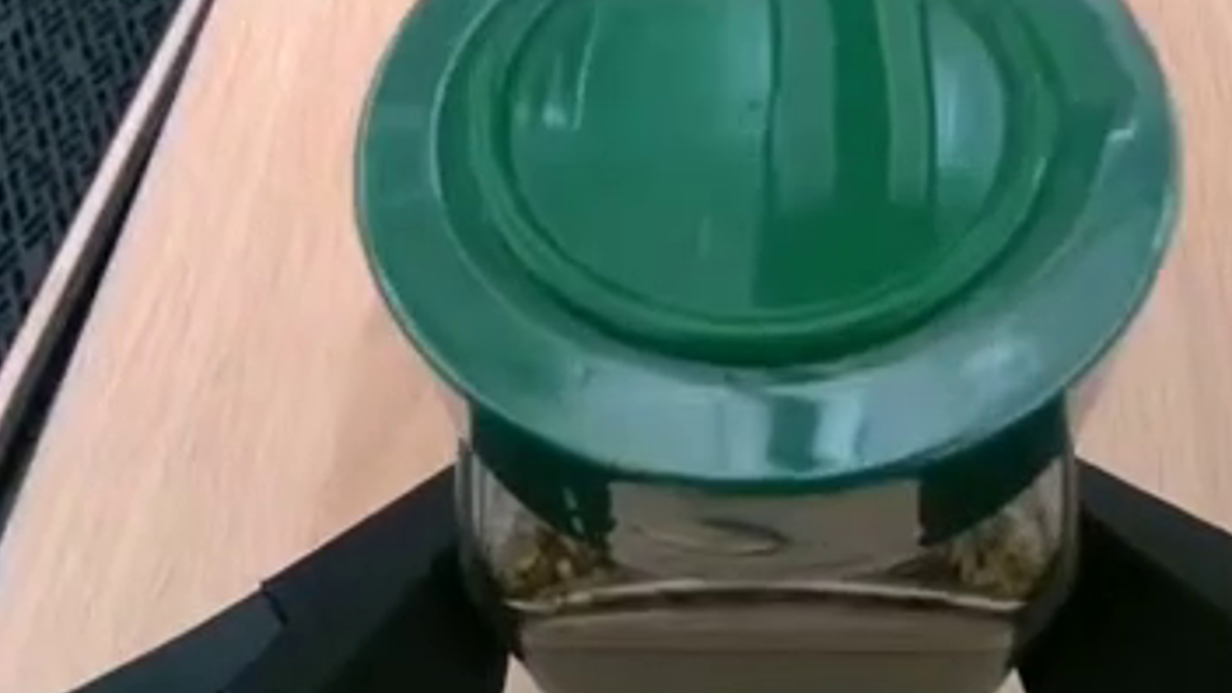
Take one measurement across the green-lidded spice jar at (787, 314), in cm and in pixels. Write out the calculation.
Real size ≈ 4.0 cm
Edges: (390, 314), (1135, 314)
Size in the image = 1135 − 390 = 745 px
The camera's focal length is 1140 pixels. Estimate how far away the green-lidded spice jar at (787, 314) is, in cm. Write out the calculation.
Depth = focal length × real size ÷ size in the image = 1140 × 4.0 ÷ 745 = 6.1 cm
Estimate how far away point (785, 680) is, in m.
0.089
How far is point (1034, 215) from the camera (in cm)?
6.1
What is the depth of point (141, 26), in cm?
63.4
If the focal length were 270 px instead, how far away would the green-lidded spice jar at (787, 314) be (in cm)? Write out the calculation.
Depth = focal length × real size ÷ size in the image = 270 × 4.0 ÷ 745 = 1.4 cm
